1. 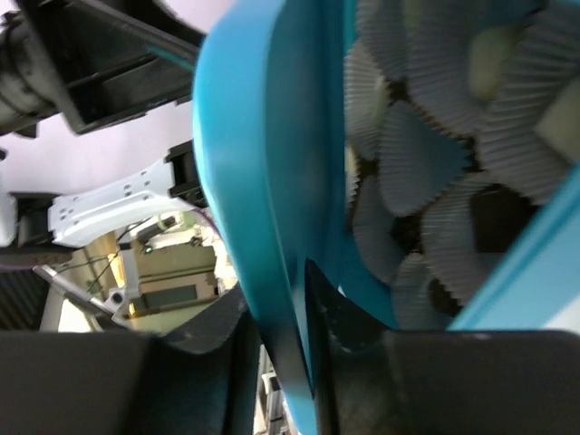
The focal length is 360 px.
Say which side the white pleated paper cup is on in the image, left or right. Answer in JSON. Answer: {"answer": "right"}
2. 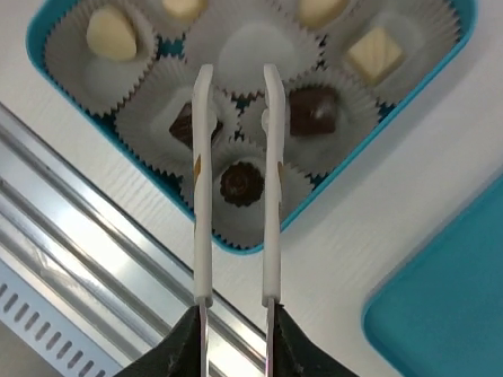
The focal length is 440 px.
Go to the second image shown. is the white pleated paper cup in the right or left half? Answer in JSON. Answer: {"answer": "left"}
